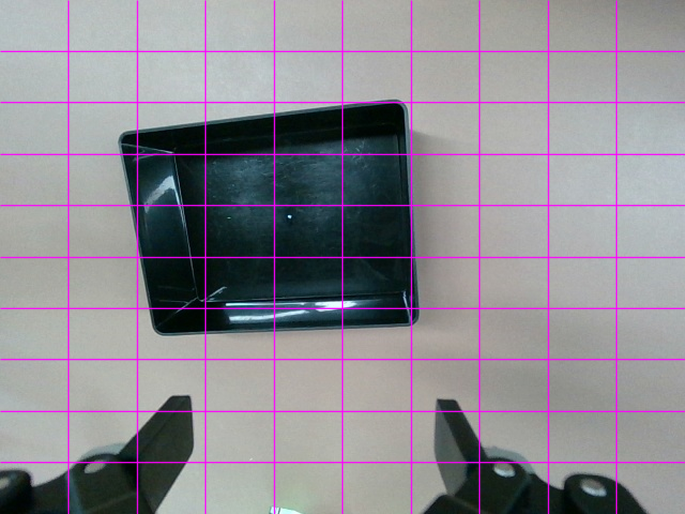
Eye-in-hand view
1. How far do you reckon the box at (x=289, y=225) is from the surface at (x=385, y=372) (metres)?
0.246
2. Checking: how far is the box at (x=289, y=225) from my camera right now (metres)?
0.561
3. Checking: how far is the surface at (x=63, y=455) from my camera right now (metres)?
0.683
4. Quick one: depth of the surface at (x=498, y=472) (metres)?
0.102
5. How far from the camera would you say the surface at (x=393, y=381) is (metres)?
0.587
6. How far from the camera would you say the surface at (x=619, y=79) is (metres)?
0.481
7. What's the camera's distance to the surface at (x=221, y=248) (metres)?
0.579
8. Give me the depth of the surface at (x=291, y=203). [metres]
0.555
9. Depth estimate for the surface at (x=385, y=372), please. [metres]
0.586
